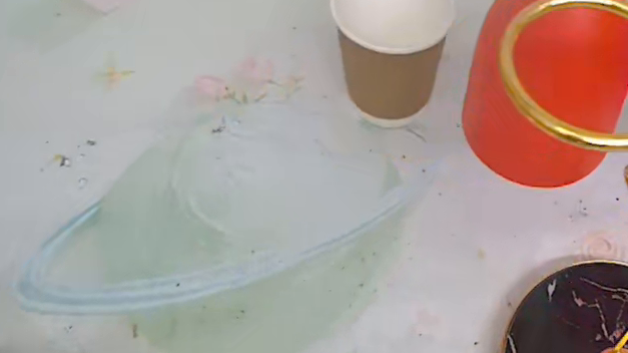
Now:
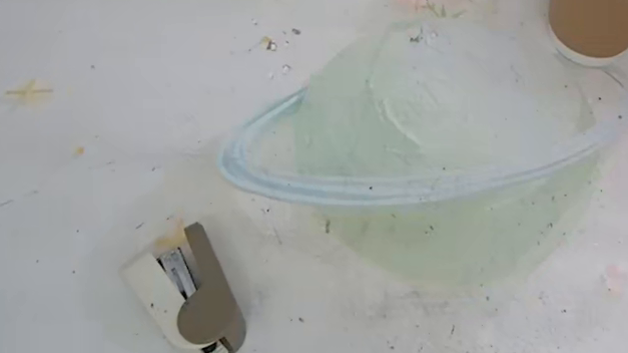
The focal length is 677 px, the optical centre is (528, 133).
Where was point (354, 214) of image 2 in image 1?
[161, 313]
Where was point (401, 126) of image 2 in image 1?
[206, 218]
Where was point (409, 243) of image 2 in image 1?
[220, 330]
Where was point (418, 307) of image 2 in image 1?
out of view
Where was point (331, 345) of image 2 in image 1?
out of view
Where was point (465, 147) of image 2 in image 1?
[272, 227]
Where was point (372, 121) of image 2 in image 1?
[175, 219]
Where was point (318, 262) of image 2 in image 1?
out of view
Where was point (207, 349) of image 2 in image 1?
out of view
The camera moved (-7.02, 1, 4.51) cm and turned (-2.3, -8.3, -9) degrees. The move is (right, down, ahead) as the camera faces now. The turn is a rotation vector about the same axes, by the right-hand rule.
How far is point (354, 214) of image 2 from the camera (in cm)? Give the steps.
Same point in image 1: (161, 313)
Lens distortion: small, but non-square pixels can throw off triangulation
Depth by eye ≈ 39.8 cm
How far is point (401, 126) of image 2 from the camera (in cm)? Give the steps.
Same point in image 1: (206, 218)
Lens distortion: small
Corrected for the turn = (206, 218) rotated by (2.3, 8.3, 9) degrees = (313, 146)
Disparity in x = 313 - 401 = -88 px
Pixels from centre = 313 - 528 = -215 px
Depth = (focal length * move right - pixels from centre * move ahead) / disparity = (677 * (-7.02) - (-215) * 4.51) / (-88) = (-4752.54 - (-969.65)) / (-88) = -3782.89 / (-88) = 43.0 cm
